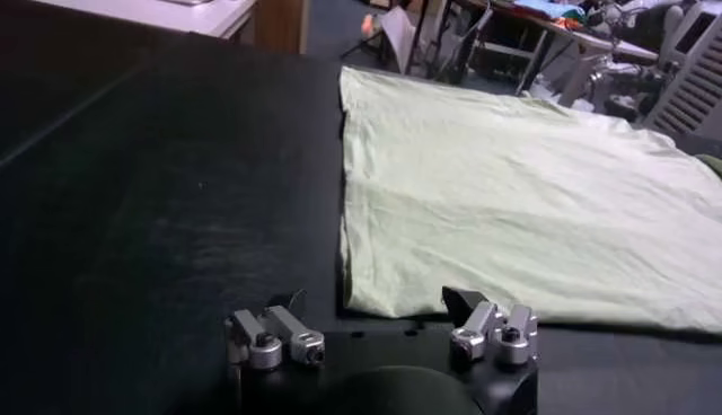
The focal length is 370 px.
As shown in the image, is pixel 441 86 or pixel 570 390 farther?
pixel 441 86

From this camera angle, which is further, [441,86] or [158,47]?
[441,86]

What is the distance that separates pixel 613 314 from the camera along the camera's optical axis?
0.868 ft

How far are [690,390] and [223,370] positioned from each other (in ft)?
0.936

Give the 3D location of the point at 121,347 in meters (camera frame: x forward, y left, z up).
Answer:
(0.180, 0.118, -0.068)

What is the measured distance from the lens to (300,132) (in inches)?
15.25

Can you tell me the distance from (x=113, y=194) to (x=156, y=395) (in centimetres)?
15.6

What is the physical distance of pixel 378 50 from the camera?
3430mm

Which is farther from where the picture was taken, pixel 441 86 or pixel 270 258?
pixel 441 86

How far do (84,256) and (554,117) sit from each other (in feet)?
2.040

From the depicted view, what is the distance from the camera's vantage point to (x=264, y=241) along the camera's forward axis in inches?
10.09

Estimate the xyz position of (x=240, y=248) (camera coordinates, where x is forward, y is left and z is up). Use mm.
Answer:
(247, 81, -27)

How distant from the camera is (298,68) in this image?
0.527m

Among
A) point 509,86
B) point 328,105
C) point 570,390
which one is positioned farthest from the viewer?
point 509,86

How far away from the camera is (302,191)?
311mm

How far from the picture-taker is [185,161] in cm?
30.8

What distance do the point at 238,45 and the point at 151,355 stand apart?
1.614 feet

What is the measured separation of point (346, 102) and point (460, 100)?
19.0 centimetres

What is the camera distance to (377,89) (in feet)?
1.715

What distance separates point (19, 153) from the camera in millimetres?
272

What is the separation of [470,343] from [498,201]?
0.230 metres

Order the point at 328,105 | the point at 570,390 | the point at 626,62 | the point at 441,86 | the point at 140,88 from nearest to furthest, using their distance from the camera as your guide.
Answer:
the point at 570,390, the point at 140,88, the point at 328,105, the point at 441,86, the point at 626,62

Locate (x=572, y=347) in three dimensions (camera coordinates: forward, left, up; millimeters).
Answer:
(243, -139, -92)
